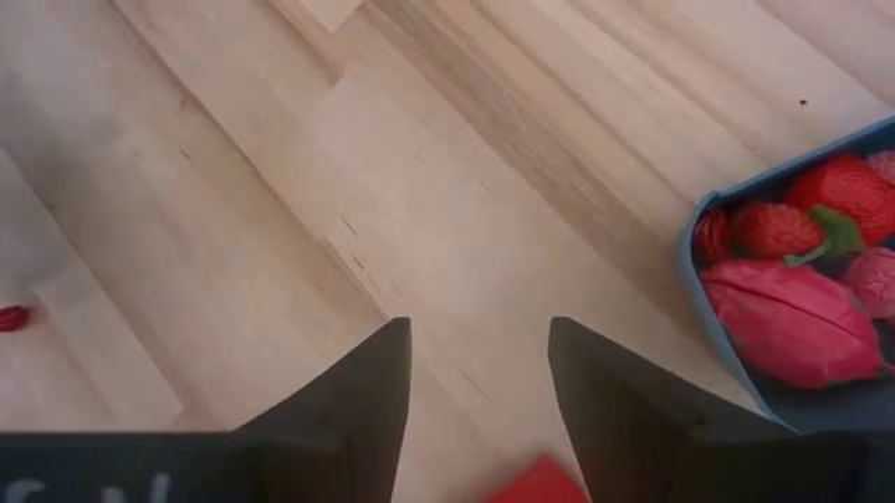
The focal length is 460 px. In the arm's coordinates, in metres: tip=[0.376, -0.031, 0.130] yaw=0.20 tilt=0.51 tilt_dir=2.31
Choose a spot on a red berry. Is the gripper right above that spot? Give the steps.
Red berry: at (778, 232)
Spot straight below the gripper: (535, 309)
Error right in the picture: about 0.102 m
Error up in the picture: about 0.034 m
Picture right, in the arm's axes = (cos(yaw), sin(yaw)) = (cos(0.20), sin(0.20)) = (0.980, 0.199)
Picture up, in the arm's axes = (-sin(yaw), cos(yaw)) = (-0.199, 0.980)
Move = error right * picture right + error up * picture up = 0.102 * (0.980, 0.199) + 0.034 * (-0.199, 0.980) = (0.093, 0.054) m
Target = tip + move = (0.376, -0.031) + (0.093, 0.054) = (0.469, 0.023) m
Distance to move = sqrt(0.093^2 + 0.054^2) = 0.108 m
Lined up (within 0.02 m)? 0.108 >= 0.02, so no
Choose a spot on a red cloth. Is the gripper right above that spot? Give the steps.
Red cloth: at (546, 484)
Spot straight below the gripper: (535, 309)
Error right in the picture: about 0.005 m
Error up in the picture: about -0.087 m
Picture right, in the arm's axes = (cos(yaw), sin(yaw)) = (cos(0.20), sin(0.20)) = (0.980, 0.199)
Picture up, in the arm's axes = (-sin(yaw), cos(yaw)) = (-0.199, 0.980)
Move = error right * picture right + error up * picture up = 0.005 * (0.980, 0.199) + (-0.087) * (-0.199, 0.980) = (0.022, -0.084) m
Target = tip + move = (0.376, -0.031) + (0.022, -0.084) = (0.398, -0.115) m
Distance to move = sqrt(0.022^2 + (-0.084)^2) = 0.087 m
Lined up (within 0.02 m)? 0.087 >= 0.02, so no
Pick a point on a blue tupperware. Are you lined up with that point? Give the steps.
Blue tupperware: at (853, 405)
Spot straight below the gripper: (535, 309)
Error right in the picture: about 0.123 m
Error up in the picture: about -0.033 m
Picture right, in the arm's axes = (cos(yaw), sin(yaw)) = (cos(0.20), sin(0.20)) = (0.980, 0.199)
Picture up, in the arm's axes = (-sin(yaw), cos(yaw)) = (-0.199, 0.980)
Move = error right * picture right + error up * picture up = 0.123 * (0.980, 0.199) + (-0.033) * (-0.199, 0.980) = (0.127, -0.008) m
Target = tip + move = (0.376, -0.031) + (0.127, -0.008) = (0.503, -0.039) m
Distance to move = sqrt(0.127^2 + (-0.008)^2) = 0.127 m
Lined up (within 0.02 m)? 0.127 >= 0.02, so no
